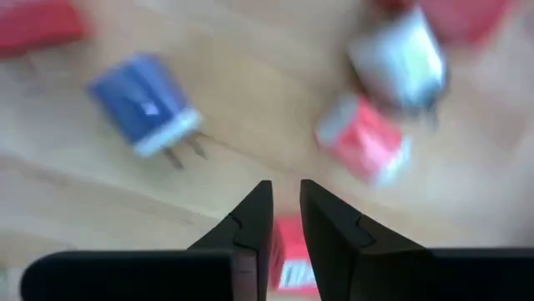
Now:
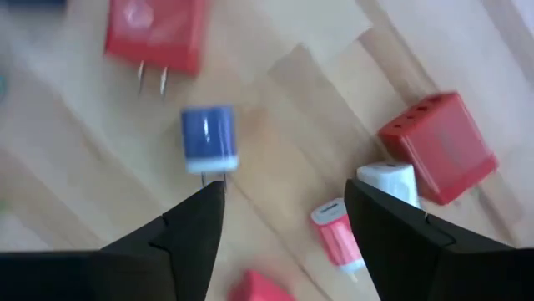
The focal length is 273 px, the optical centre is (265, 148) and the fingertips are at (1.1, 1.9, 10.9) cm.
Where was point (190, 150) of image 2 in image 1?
[132, 130]
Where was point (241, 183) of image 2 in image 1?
[221, 135]
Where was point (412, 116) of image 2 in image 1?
out of view
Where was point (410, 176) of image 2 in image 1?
[424, 36]
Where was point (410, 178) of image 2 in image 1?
[423, 39]
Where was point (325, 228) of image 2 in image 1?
[338, 140]
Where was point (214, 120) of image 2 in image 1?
[142, 80]
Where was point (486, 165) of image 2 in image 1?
out of view
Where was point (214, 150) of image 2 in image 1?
[161, 116]
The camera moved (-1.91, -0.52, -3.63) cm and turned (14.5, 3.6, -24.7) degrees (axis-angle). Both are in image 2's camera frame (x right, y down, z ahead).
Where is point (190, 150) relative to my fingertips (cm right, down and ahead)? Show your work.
Same point in image 1: (132, 130)
Lens distortion: small
With the camera's turn undone = (132, 130) rotated by (-14.5, -3.6, 24.7) degrees = (118, 139)
Disparity in x = 118 − 190 = -72 px
Pixels from centre = 118 − 265 = -147 px
Depth = (focal length × move right − pixels from centre × move ahead) ÷ disparity = (273 × (-1.91) − (-147) × (-3.63)) ÷ (-72) = (-521.43 − 533.61) ÷ (-72) = -1055.04 ÷ (-72) = 14.7 cm
Right of the camera = (x − centre x) × depth ÷ focal length = (190 − 265) × 14.7 ÷ 273 = -4.0 cm
Down from the camera = (y − centre y) × depth ÷ focal length = (150 − 148) × 14.7 ÷ 273 = 0.1 cm
From the fingertips = (right, down, depth) − fingertips = (-4.0, 0.1, 14.7) − (1.1, 1.9, 10.9) = (-5.1, -1.8, 3.8) cm
Is that point where the fingertips would close? no
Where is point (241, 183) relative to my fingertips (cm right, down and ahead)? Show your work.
Same point in image 1: (221, 135)
Lens distortion: small
With the camera's turn undone = (221, 135) rotated by (-14.5, -3.6, 24.7) degrees = (198, 181)
Disparity in x = 198 − 241 = -43 px
Pixels from centre = 198 − 265 = -67 px
Depth = (focal length × move right − pixels from centre × move ahead) ÷ disparity = (273 × (-1.91) − (-67) × (-3.63)) ÷ (-43) = (-521.43 − 243.21) ÷ (-43) = -764.64 ÷ (-43) = 17.8 cm
Right of the camera = (x − centre x) × depth ÷ focal length = (241 − 265) × 17.8 ÷ 273 = -1.6 cm
Down from the camera = (y − centre y) × depth ÷ focal length = (183 − 148) × 17.8 ÷ 273 = 2.3 cm
From the fingertips = (right, down, depth) − fingertips = (-1.6, 2.3, 17.8) − (1.1, 1.9, 10.9) = (-2.7, 0.4, 6.9) cm
Is that point where the fingertips would close? no
